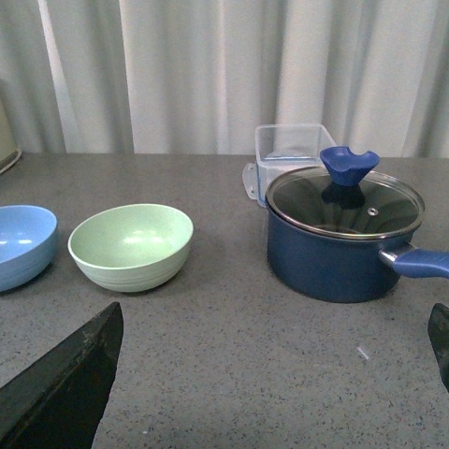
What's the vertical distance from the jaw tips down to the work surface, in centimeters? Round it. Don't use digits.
twenty centimetres
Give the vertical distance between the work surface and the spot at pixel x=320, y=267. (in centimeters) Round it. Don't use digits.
five centimetres
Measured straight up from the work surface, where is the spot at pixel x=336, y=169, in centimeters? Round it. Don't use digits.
thirteen centimetres
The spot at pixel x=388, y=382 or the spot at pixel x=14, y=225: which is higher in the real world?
the spot at pixel x=14, y=225
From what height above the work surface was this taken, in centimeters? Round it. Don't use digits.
twenty-seven centimetres
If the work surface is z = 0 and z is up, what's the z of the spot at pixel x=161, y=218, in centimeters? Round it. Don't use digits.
four centimetres
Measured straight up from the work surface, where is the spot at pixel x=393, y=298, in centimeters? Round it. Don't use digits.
zero centimetres
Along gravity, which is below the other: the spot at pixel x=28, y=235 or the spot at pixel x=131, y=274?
the spot at pixel x=28, y=235
